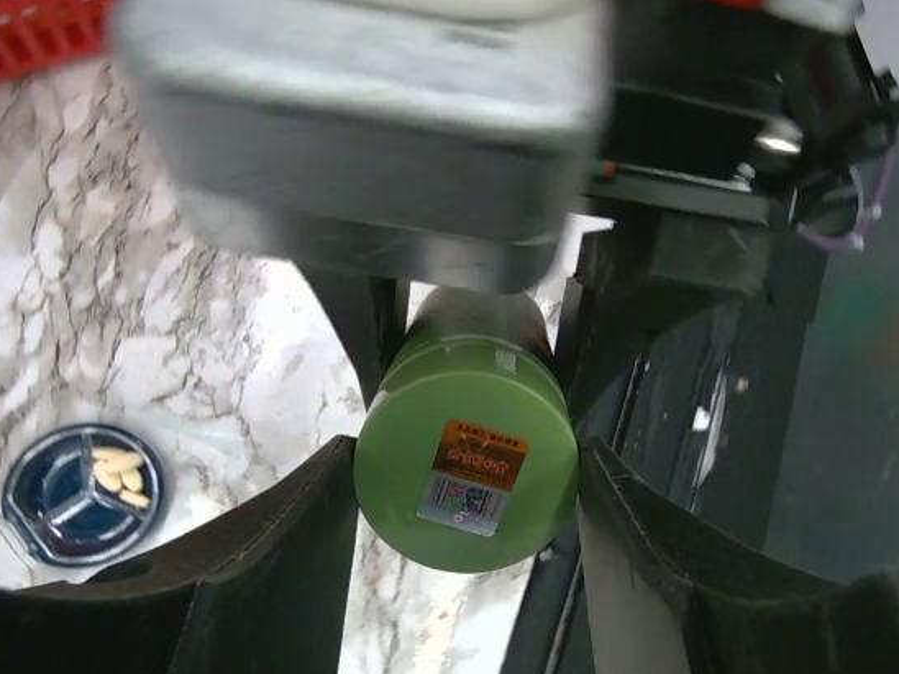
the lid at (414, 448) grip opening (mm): 47
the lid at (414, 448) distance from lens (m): 0.135
